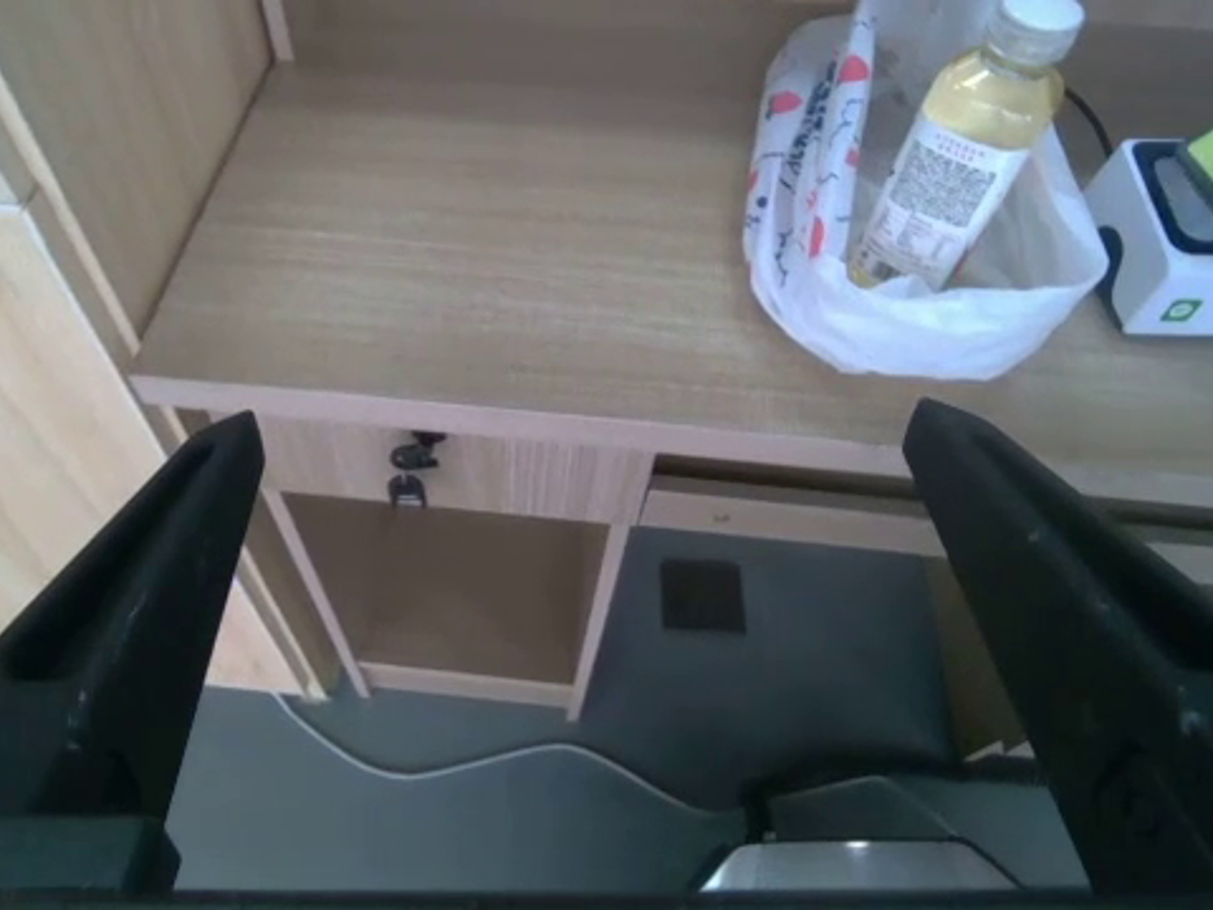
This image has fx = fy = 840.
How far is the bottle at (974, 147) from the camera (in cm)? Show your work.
Physical span ≈ 5.8 cm
Edge pixels: (918, 116), (1018, 171)
Apparent span = √((1018 - 918)² + (171 - 116)²) = 114 px
Depth = focal length × physical span / apparent span = 840 × 5.8 / 114 = 42.7 cm
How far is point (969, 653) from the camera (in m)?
1.074
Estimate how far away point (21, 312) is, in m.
0.470
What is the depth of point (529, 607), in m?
1.050
